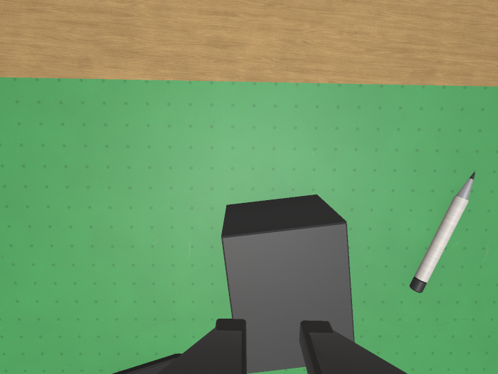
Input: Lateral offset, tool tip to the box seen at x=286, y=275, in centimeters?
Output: Roughly 1.3 cm right for the box.
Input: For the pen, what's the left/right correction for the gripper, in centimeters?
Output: Something like 13.1 cm right.
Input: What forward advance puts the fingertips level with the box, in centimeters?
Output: 7.8 cm more.
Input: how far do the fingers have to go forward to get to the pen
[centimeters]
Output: 14.2 cm from the fingertips.
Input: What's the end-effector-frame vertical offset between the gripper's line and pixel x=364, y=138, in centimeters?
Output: Should be 5.1 cm up.
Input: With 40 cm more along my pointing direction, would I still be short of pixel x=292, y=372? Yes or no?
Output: No.
